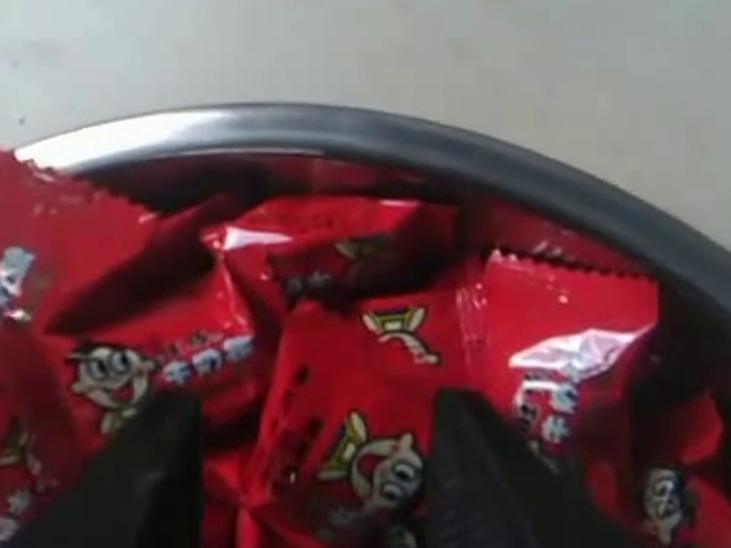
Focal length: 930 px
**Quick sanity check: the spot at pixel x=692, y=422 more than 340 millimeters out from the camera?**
No.

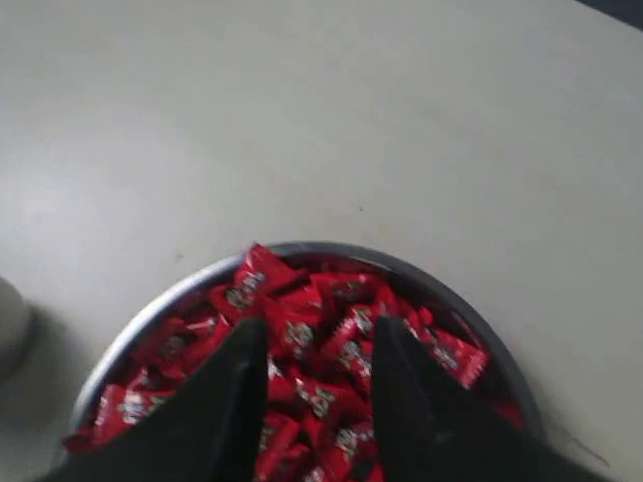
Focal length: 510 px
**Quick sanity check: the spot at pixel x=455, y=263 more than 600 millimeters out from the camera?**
No.

